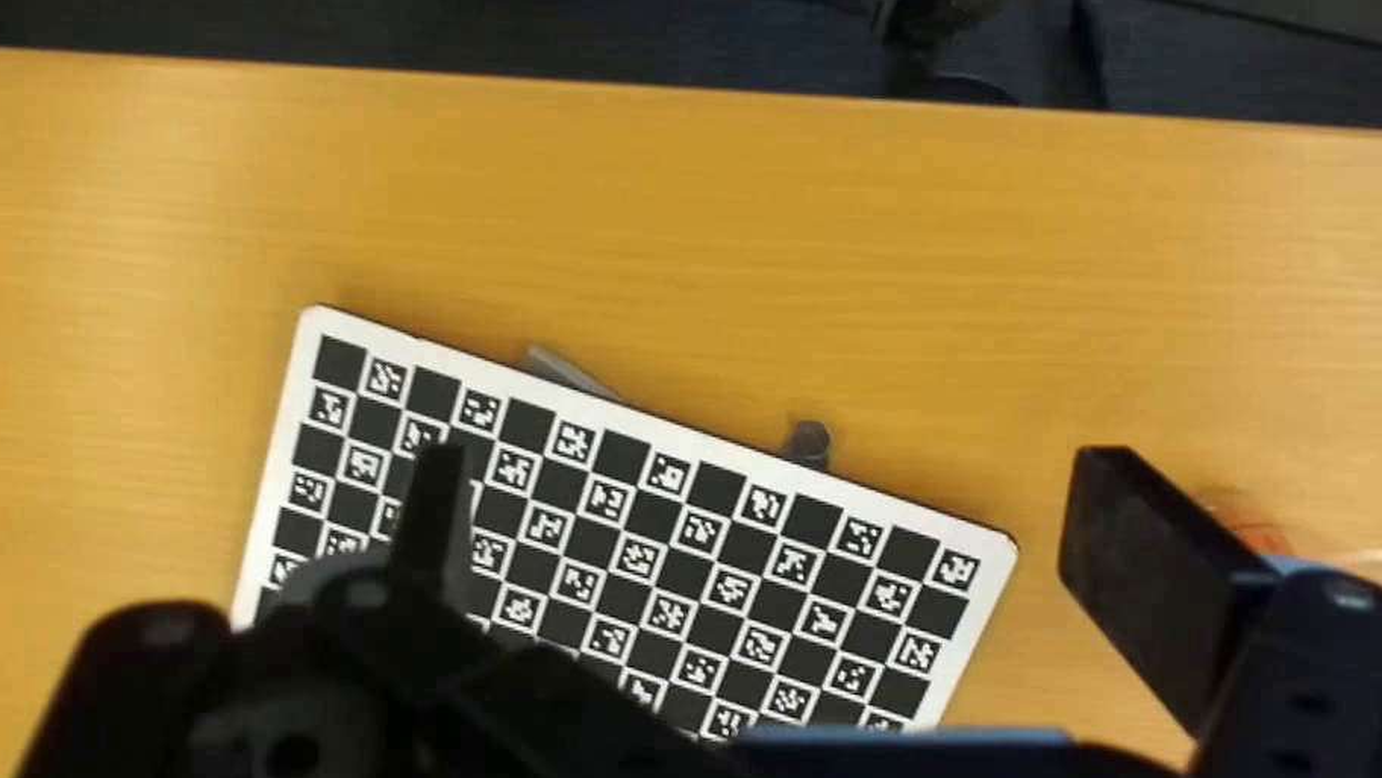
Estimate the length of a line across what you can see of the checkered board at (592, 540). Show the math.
Physical size ≈ 30.1 cm
Endpoints: (267, 463), (979, 632)
Size in pixels = √((979 − 267)² + (632 − 463)²) = 732 px
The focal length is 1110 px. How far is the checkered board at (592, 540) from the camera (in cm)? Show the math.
Depth = focal length × physical size ÷ size in pixels = 1110 × 30.1 ÷ 732 = 45.6 cm
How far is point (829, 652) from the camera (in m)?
0.459
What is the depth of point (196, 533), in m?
0.502
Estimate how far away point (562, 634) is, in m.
0.475
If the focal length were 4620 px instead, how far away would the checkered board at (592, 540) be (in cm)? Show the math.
Depth = focal length × physical size ÷ size in pixels = 4620 × 30.1 ÷ 732 = 190.0 cm
